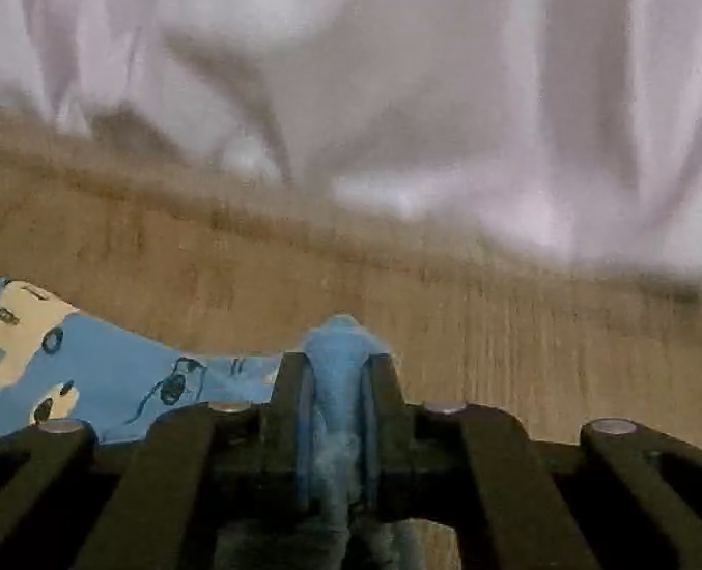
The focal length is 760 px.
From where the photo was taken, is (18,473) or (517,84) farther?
(517,84)

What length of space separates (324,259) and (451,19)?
0.499 ft

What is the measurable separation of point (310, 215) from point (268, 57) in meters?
0.099

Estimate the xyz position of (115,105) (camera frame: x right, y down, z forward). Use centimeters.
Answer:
(-14.9, -11.1, 46.7)

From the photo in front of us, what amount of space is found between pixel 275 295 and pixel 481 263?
13.0 cm

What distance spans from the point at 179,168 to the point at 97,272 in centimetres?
11.7

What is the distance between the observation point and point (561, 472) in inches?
3.46

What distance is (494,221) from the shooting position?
48.5 centimetres

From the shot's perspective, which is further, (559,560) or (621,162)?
(621,162)

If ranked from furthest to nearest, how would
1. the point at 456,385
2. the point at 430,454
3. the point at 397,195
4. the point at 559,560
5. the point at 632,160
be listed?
the point at 397,195, the point at 632,160, the point at 456,385, the point at 430,454, the point at 559,560

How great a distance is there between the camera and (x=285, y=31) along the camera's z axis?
40.9cm

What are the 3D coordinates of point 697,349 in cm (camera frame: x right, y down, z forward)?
(20.5, 4.3, 43.0)

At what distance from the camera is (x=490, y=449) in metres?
0.088

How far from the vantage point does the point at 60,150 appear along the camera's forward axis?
472 millimetres

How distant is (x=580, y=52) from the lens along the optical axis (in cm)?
41.3

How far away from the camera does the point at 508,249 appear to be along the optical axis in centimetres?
47.6

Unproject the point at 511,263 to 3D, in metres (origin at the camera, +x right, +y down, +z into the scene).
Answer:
(0.097, -0.012, 0.465)

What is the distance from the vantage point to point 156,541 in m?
0.066

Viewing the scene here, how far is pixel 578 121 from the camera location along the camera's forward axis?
43.9 centimetres

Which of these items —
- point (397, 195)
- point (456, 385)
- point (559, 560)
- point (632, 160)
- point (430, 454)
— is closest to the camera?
point (559, 560)

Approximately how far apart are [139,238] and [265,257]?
7.1cm

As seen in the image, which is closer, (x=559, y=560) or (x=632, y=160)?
(x=559, y=560)
